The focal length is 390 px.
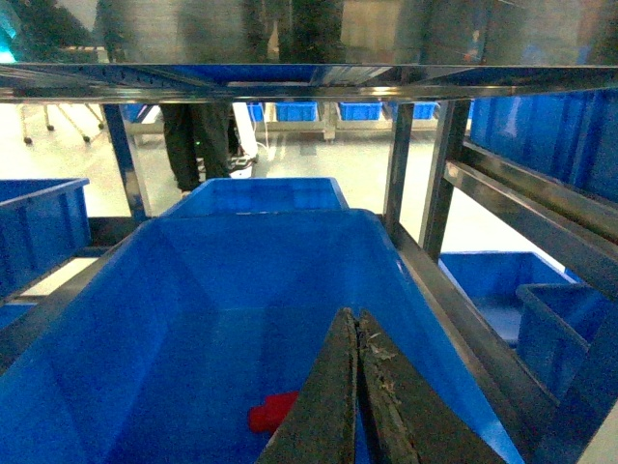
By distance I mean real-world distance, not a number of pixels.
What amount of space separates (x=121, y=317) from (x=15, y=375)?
0.15m

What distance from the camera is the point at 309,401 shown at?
0.07 meters

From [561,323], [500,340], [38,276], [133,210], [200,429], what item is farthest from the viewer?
[133,210]

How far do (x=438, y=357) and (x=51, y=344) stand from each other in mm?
302

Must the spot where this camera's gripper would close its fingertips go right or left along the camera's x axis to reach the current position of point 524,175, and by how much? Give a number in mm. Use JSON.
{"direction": "right", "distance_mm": 356}

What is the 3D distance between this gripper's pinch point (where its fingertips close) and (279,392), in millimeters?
406

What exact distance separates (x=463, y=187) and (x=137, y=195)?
2.552 feet

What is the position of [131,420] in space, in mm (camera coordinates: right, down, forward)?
(-200, 196, 426)

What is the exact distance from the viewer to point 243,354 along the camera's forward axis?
1.746 ft

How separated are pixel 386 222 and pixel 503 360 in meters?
0.52

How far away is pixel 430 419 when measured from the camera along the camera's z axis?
0.07 metres

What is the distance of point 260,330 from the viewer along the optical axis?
578mm

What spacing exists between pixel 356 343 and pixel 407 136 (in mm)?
908

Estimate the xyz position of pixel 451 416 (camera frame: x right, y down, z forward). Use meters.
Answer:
(0.024, 0.030, 0.067)

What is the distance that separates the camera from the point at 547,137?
0.67m

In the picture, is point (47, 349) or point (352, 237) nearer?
point (47, 349)

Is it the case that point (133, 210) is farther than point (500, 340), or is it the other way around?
point (133, 210)

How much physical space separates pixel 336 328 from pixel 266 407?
36.6cm

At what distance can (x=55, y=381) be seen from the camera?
31.0 cm

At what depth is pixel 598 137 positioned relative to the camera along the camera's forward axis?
52.7 cm

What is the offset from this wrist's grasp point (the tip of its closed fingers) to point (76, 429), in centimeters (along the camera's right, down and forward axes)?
(-21.3, 13.9, 23.3)

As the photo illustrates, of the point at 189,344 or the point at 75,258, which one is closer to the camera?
the point at 189,344

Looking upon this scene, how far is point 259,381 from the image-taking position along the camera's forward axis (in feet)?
1.61

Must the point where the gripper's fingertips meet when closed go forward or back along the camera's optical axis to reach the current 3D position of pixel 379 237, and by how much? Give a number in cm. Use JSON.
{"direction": "forward", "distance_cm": 39.6}

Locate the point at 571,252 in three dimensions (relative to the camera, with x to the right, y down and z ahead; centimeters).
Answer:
(33.1, 1.4, 49.6)

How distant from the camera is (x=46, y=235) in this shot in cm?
86.4

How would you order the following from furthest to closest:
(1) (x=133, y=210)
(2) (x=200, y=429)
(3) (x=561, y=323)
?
(1) (x=133, y=210) > (3) (x=561, y=323) > (2) (x=200, y=429)
